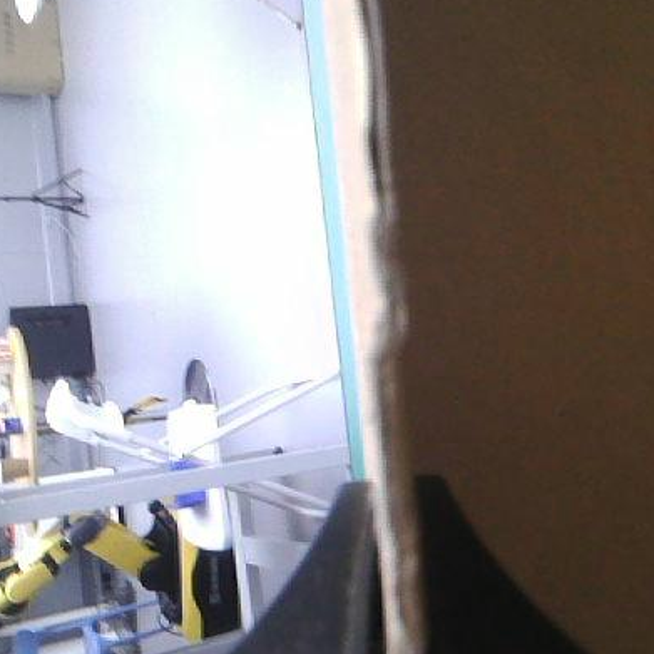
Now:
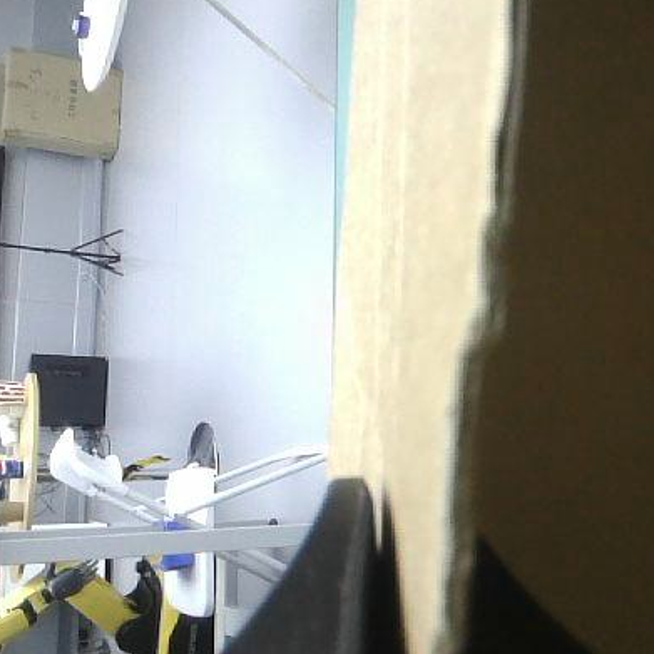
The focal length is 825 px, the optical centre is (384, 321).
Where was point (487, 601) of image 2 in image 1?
on the gripper
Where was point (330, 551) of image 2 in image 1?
on the gripper
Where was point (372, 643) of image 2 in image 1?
on the gripper
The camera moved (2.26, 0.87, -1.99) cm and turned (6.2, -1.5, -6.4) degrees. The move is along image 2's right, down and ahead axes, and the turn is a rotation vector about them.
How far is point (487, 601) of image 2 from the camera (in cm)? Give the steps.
In image 1: it moves with the camera, so can't triangulate
Depth ≈ 8.3 cm
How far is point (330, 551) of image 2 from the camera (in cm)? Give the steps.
In image 1: it moves with the camera, so can't triangulate
Depth ≈ 9.3 cm
